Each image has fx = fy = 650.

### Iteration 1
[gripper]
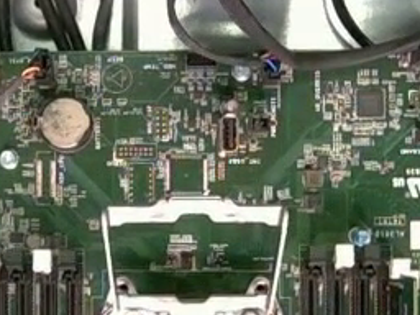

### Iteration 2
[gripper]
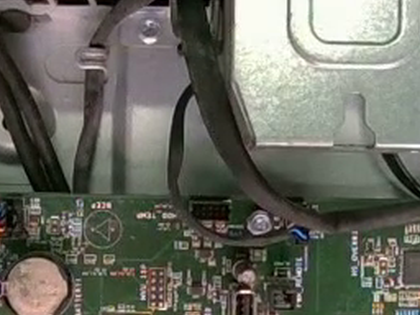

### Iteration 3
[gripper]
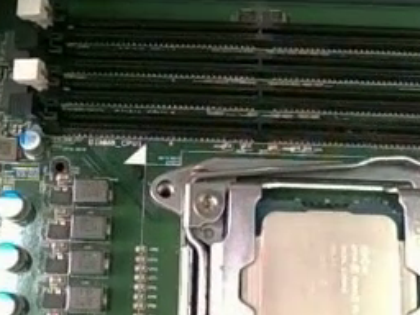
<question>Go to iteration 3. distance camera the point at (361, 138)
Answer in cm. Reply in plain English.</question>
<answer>Depth: 19.9 cm.</answer>
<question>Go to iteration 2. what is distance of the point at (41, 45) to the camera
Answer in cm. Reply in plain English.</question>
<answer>Approximately 22.8 cm.</answer>
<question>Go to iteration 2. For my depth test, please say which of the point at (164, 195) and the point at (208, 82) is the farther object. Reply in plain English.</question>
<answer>The more distant is the point at (164, 195).</answer>
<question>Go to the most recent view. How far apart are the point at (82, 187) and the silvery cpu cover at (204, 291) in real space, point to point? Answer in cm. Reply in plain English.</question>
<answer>I'd say 4.6 cm.</answer>
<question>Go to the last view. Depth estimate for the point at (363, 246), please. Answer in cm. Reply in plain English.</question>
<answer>18.4 cm.</answer>
